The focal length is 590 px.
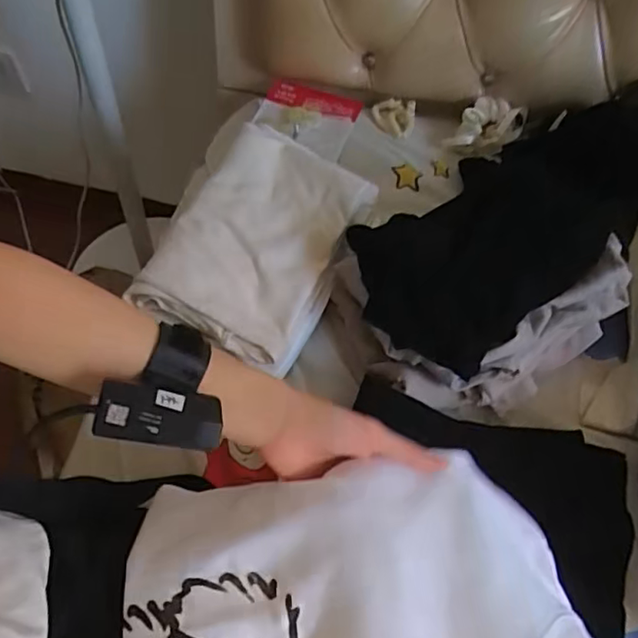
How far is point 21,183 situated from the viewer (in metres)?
1.206

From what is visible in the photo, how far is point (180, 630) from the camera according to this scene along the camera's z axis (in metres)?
0.336

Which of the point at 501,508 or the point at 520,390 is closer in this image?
the point at 501,508

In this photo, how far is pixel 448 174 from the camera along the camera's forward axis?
0.742 meters

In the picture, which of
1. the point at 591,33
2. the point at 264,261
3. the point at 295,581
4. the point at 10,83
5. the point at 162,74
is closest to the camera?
the point at 295,581

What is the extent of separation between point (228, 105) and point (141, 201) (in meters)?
0.408

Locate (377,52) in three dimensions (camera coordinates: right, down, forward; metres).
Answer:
(0.073, -0.333, 0.751)

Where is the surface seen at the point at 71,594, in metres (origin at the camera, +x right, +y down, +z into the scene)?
(-0.156, 0.174, 0.366)

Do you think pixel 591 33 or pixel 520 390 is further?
pixel 591 33

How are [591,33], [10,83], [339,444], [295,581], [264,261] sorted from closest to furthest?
[295,581]
[339,444]
[264,261]
[591,33]
[10,83]

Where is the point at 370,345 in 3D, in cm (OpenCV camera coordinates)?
(5.3, 2.8, 62.1)

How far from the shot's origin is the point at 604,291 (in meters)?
0.567

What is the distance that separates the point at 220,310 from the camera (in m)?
0.534

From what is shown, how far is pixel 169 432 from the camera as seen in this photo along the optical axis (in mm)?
331

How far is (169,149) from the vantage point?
1014 mm

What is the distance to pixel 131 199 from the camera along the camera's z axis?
118.4 centimetres

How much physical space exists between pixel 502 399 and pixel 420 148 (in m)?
0.334

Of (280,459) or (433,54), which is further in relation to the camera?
(433,54)

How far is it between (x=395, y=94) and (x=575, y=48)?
213mm

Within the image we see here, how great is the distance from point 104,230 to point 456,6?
811mm

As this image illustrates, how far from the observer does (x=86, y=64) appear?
874mm

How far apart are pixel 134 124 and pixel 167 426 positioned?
0.786m

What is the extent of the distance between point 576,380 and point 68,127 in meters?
0.922
